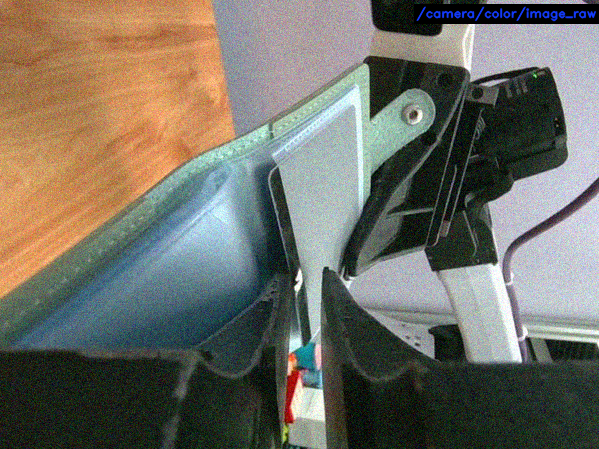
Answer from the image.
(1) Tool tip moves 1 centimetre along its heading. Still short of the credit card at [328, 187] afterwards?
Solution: Yes.
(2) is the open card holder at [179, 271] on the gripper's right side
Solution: No.
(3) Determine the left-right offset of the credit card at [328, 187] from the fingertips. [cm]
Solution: right by 0.8
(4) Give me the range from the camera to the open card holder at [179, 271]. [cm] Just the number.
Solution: 9.5
